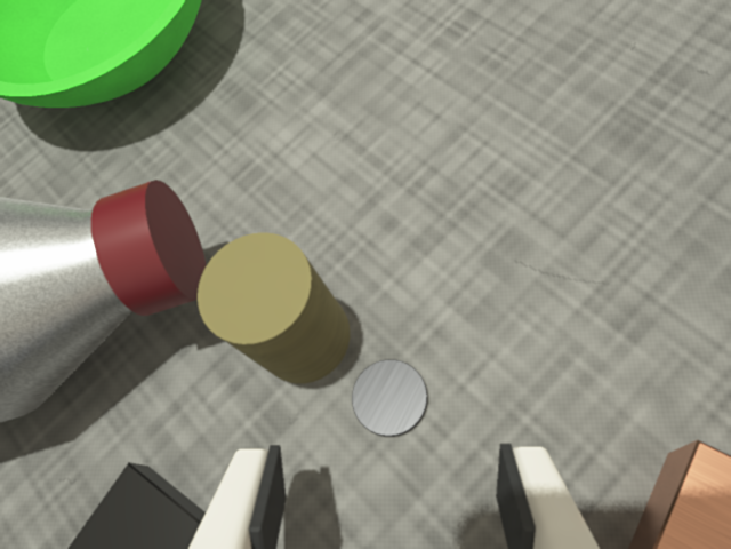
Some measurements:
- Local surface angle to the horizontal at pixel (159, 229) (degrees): 90 degrees
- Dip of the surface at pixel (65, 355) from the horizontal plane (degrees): 86 degrees
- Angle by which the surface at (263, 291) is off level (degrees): 0 degrees
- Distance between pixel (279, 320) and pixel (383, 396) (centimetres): 4 cm
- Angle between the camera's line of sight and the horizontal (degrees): 64 degrees
